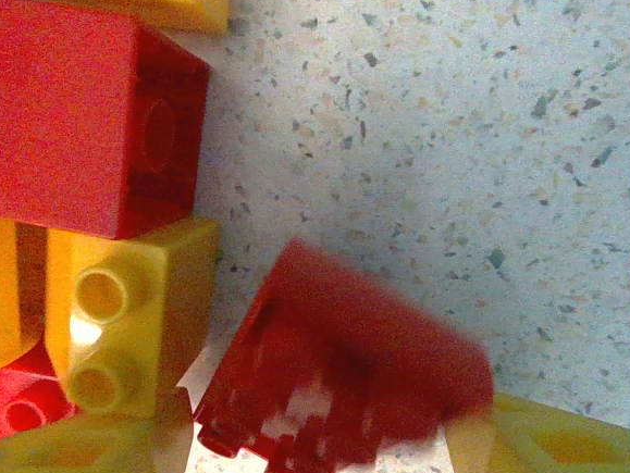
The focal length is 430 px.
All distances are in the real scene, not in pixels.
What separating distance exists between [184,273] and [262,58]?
0.046m

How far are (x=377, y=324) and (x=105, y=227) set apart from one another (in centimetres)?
4.8

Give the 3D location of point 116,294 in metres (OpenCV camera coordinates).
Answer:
(-0.031, 0.009, 0.067)

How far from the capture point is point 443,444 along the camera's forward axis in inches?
3.95

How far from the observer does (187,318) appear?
8.0 cm

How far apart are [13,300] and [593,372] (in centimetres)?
12.3

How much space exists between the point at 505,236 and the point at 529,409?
0.034 meters

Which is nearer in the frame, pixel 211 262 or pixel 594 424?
pixel 594 424

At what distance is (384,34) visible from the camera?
0.084m

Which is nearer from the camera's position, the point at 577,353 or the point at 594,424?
the point at 594,424

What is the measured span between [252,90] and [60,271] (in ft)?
0.168

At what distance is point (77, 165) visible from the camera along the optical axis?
62 millimetres

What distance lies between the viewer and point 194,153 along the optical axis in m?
0.088

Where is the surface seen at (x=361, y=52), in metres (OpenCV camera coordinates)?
(0.009, -0.036, 0.085)

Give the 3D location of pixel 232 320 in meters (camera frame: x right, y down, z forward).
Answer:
(-0.019, 0.020, 0.099)

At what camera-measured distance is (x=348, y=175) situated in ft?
0.295

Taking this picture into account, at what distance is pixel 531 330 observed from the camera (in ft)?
0.306

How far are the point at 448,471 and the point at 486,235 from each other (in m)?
0.059

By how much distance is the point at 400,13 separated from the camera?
0.083 m

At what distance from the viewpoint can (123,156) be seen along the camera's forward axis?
0.062 metres
